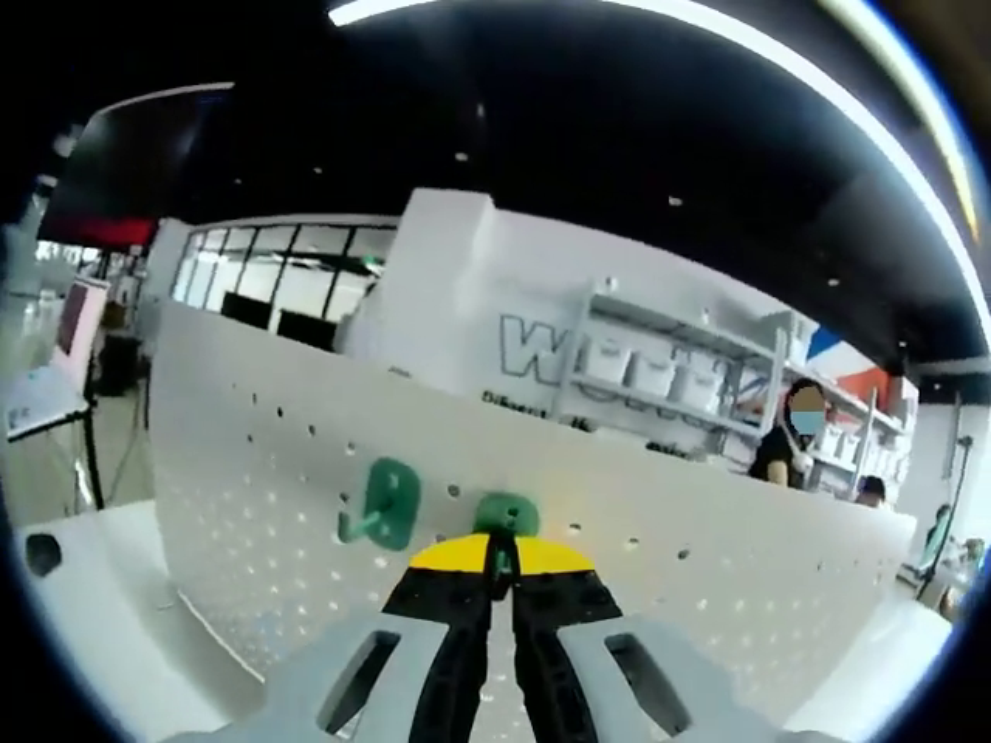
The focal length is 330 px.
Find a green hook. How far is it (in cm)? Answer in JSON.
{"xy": [505, 514], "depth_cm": 12.1}
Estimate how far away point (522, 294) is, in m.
2.61
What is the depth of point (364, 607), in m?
0.14
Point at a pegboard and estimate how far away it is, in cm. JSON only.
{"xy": [233, 466], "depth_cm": 15.3}
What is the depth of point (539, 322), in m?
2.59
